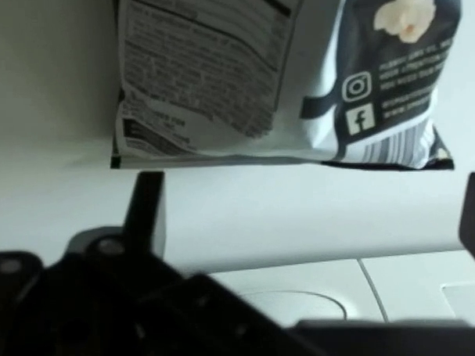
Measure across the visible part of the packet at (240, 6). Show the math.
Real span ≈ 9.6 cm
Edge pixels: (117, 6), (461, 8)
Span in pixels = √((461 - 117)² + (8 - 6)²) = 344 px
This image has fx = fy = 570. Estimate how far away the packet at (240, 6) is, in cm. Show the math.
Depth = focal length · real span / span in pixels = 570 · 9.6 / 344 = 15.9 cm
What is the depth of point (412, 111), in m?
0.170
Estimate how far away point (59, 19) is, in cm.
18.8
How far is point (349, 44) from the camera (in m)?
0.148
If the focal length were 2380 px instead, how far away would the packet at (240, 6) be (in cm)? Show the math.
Depth = focal length · real span / span in pixels = 2380 · 9.6 / 344 = 66.4 cm
